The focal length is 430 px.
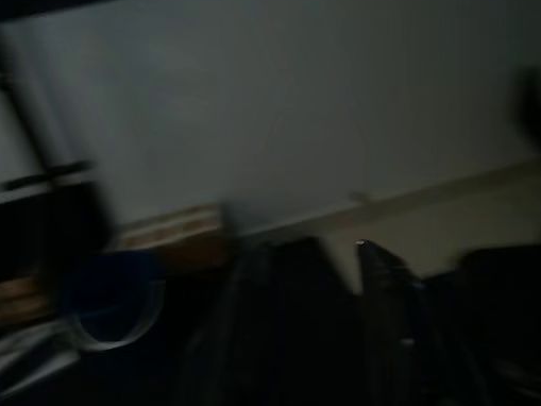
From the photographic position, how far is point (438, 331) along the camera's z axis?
0.073 m

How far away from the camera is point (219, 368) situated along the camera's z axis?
0.220 ft

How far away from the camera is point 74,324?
103.2 cm

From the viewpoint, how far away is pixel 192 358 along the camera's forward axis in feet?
0.228

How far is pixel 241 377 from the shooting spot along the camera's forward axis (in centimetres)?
6.8

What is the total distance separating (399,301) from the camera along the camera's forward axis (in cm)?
7.8
